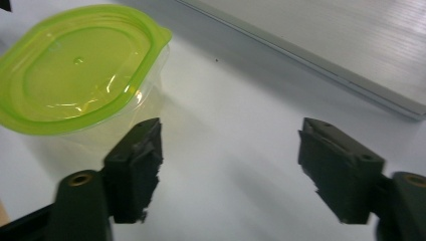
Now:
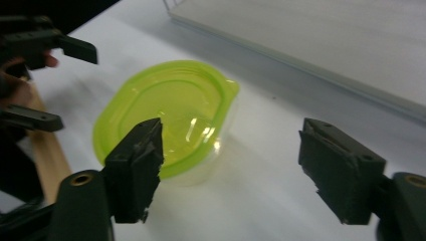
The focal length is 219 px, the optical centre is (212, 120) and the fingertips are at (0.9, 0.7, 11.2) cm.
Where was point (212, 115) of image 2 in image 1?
[138, 63]
